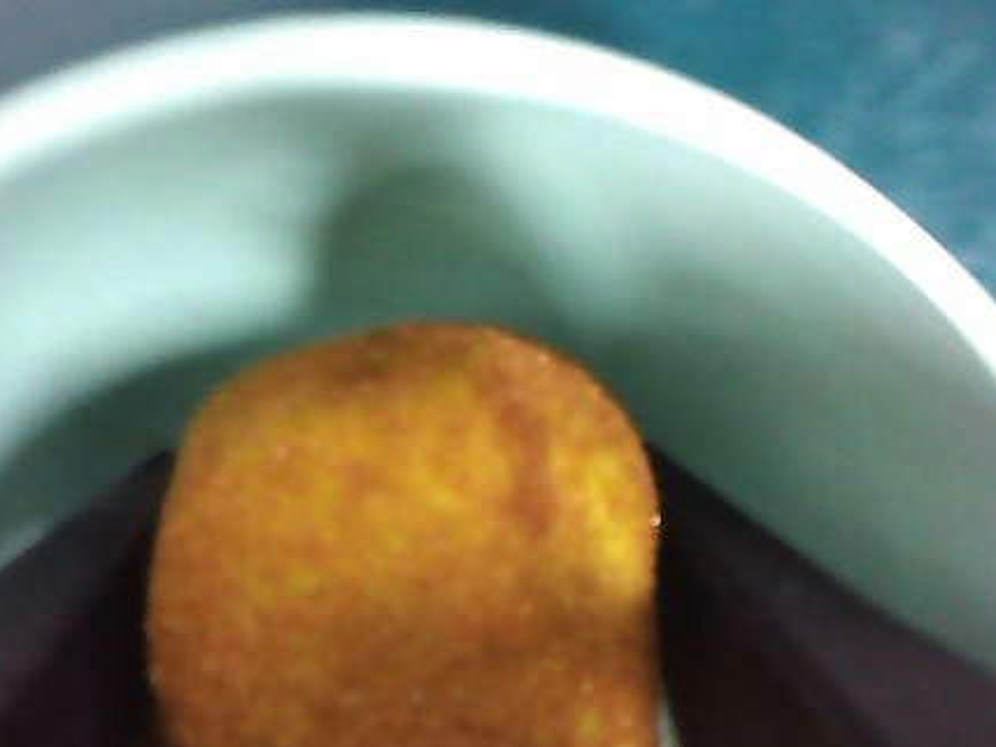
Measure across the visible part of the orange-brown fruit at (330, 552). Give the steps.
Actual span: about 4.6 cm
Edge pixels: (152, 552), (657, 552)
Span in pixels = 657 - 152 = 505 px
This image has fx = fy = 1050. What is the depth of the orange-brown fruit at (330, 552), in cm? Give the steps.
Distance from the camera = focal length * actual span / span in pixels = 1050 * 4.6 / 505 = 9.6 cm
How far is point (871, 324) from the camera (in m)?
0.099
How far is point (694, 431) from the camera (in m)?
0.126
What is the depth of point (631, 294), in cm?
12.5
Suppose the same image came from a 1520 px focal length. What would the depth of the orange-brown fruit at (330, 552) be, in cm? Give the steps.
Distance from the camera = focal length * actual span / span in pixels = 1520 * 4.6 / 505 = 13.8 cm
